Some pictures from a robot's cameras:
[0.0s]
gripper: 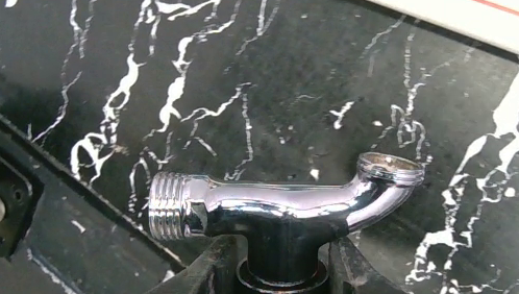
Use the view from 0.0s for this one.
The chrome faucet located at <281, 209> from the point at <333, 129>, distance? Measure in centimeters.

The distance of the chrome faucet located at <281, 209> from the point at <333, 129> is about 12.1 cm.

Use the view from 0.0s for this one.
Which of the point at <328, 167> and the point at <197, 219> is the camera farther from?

Between the point at <328, 167> and the point at <197, 219>, the one lying at greater depth is the point at <328, 167>.

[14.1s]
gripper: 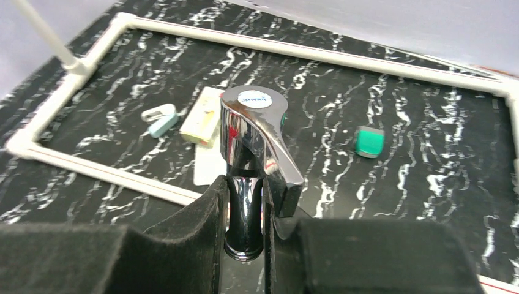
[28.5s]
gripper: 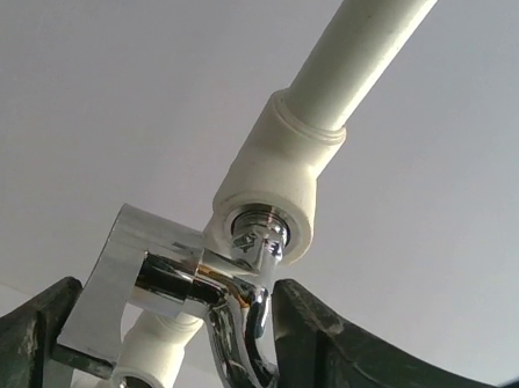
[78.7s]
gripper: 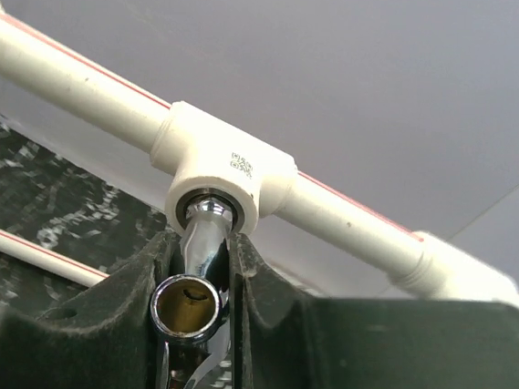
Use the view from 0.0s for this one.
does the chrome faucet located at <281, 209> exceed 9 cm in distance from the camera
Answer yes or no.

Yes.

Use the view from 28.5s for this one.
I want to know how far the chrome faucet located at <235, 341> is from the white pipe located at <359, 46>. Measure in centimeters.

The distance of the chrome faucet located at <235, 341> from the white pipe located at <359, 46> is about 10.3 cm.

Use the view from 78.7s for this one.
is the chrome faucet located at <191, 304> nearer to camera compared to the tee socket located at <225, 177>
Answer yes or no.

Yes.

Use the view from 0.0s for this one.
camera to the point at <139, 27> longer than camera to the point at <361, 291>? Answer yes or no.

Yes.

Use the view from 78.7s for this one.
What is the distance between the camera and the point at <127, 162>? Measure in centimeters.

Measured from the camera, the point at <127, 162> is 68.5 cm away.

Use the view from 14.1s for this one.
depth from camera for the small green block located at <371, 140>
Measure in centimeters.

Looking through the camera, the small green block located at <371, 140> is about 46.5 cm away.

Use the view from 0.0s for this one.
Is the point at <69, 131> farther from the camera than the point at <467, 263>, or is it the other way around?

Looking at the point at <69, 131> and the point at <467, 263>, the one further back is the point at <69, 131>.

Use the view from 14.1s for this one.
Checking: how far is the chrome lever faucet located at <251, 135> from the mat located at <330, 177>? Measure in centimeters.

From the chrome lever faucet located at <251, 135> to the mat located at <330, 177> it is 37.8 cm.

